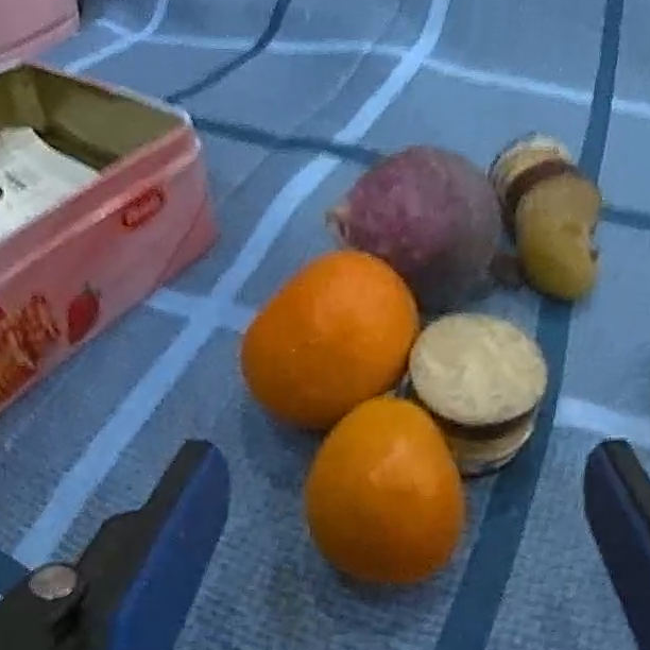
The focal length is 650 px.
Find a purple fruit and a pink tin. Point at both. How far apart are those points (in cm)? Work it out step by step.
Purple fruit: pixel (426, 214), depth ≈ 17.8 cm
Pink tin: pixel (13, 313), depth ≈ 16.3 cm
Offset in the image plane ≈ 12.2 cm
Depth offset = 17.8 - 16.3 = 1.5 cm
Straight-line distance = sqrt(offset in the image plane^2 + depth offset^2) = sqrt(12.2^2 + 1.5^2) = 12.3 cm
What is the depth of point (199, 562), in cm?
9.7
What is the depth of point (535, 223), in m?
0.208
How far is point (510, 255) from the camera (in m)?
0.215
